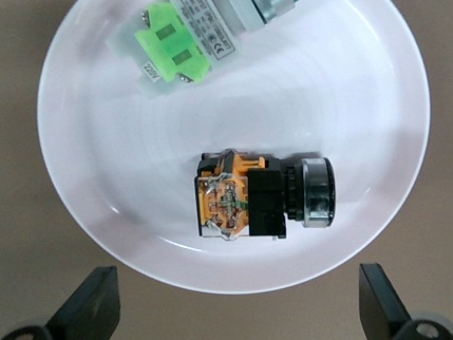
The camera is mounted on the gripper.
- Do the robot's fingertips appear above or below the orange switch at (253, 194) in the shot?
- Below.
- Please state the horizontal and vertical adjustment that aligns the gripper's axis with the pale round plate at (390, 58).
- 7.2 cm to the right / 8.6 cm up.
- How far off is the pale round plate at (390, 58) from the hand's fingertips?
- Roughly 12.0 cm.
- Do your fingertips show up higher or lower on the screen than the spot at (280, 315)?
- Higher.
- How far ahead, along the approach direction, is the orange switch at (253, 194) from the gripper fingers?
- Roughly 3.2 cm.
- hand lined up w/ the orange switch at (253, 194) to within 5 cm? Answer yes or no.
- Yes.
